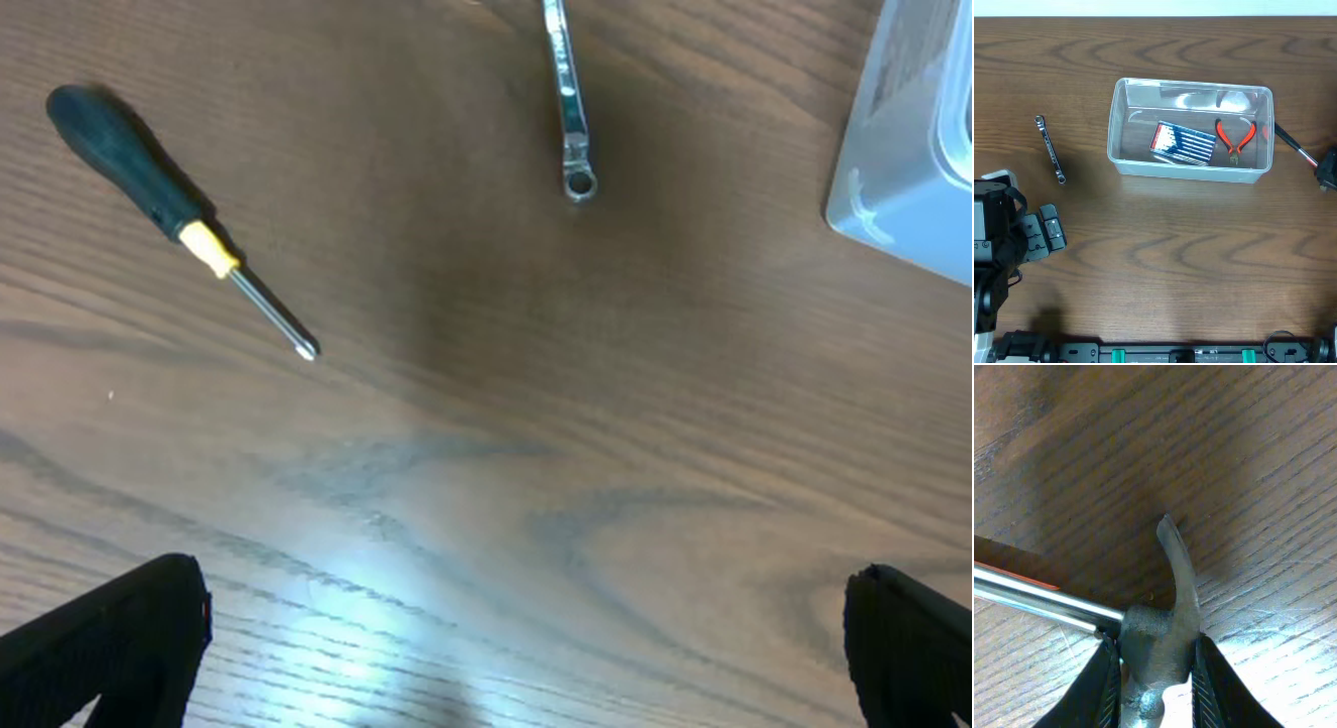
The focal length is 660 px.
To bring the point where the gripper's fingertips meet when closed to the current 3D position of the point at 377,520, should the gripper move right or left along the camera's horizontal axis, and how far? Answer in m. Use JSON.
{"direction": "left", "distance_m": 0.050}

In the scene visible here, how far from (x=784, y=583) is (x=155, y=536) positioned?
271 millimetres

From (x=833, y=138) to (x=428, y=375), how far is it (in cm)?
22.6

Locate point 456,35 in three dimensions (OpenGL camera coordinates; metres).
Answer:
(-0.013, 0.151, -0.302)

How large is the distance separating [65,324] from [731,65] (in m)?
0.320

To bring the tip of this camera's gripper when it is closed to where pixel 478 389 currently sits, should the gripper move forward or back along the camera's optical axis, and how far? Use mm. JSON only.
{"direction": "forward", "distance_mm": 193}

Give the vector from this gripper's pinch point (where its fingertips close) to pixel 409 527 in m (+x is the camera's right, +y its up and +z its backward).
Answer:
(-0.037, -0.035, -0.186)

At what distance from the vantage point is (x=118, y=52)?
0.964 ft

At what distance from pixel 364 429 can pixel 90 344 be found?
0.389 feet

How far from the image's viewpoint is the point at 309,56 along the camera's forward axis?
0.298 meters

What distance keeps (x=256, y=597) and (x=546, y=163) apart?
0.225 metres

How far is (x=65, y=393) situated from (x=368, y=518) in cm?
13.5

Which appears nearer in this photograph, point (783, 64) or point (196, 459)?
point (196, 459)

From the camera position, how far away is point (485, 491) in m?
0.284

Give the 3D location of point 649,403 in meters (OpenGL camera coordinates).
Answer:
(0.073, -0.018, -0.291)

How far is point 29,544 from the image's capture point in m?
0.274

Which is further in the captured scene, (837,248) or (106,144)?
(837,248)

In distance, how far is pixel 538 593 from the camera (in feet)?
0.923

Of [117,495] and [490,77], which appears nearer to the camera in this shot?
[117,495]

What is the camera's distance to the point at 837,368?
29.7 cm

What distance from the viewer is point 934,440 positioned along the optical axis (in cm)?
29.6

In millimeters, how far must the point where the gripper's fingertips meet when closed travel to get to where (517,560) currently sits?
194

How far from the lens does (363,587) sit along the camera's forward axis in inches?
10.96

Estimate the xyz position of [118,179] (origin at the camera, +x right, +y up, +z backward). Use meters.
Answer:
(-0.149, 0.076, -0.276)

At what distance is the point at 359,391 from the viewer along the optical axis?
286mm
